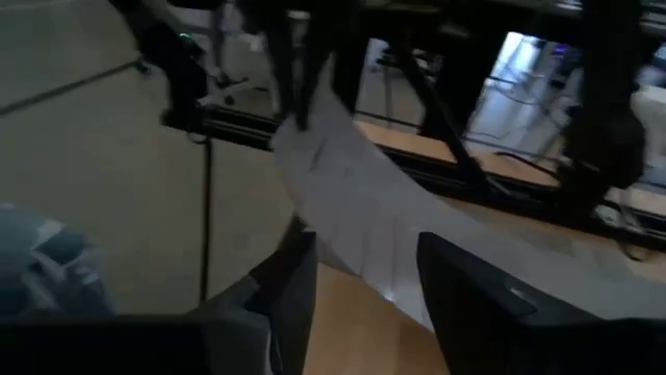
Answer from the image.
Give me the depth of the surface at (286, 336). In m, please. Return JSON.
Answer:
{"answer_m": 0.075}
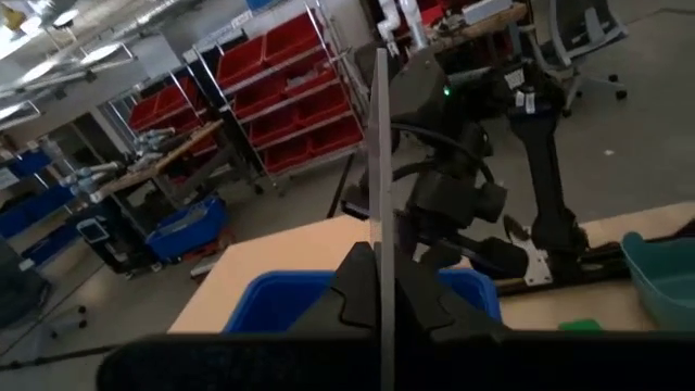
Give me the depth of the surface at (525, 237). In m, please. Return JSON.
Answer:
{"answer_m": 0.835}
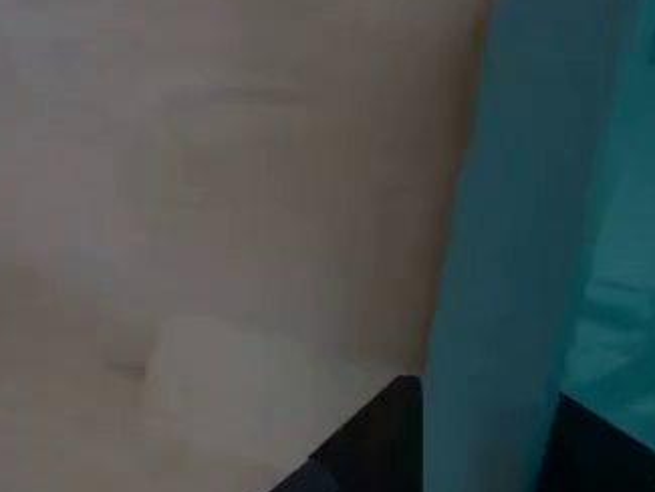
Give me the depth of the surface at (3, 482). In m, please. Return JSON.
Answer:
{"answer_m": 0.208}
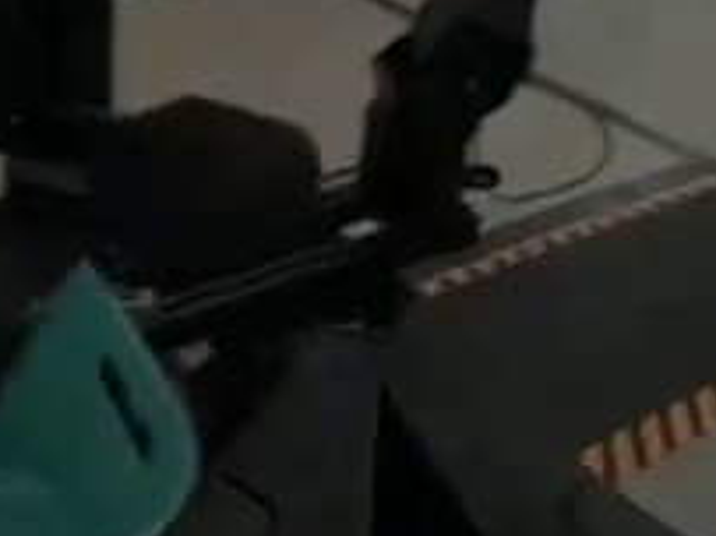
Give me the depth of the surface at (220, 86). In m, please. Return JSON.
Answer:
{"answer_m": 2.730}
